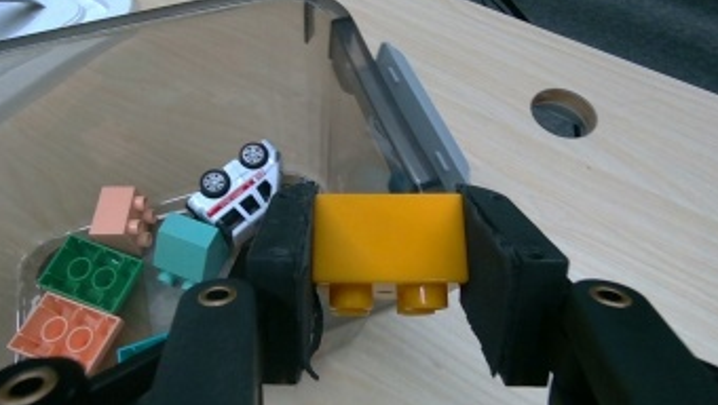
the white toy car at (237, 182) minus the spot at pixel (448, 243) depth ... 16.4 cm.
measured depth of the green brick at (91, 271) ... 25.2 cm.
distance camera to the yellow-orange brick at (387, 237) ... 9.5 cm.
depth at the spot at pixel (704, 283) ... 28.7 cm.
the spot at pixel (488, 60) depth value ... 37.9 cm.
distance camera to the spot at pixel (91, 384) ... 6.1 cm.
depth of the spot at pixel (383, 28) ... 39.5 cm.
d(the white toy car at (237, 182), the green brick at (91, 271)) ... 9.5 cm.
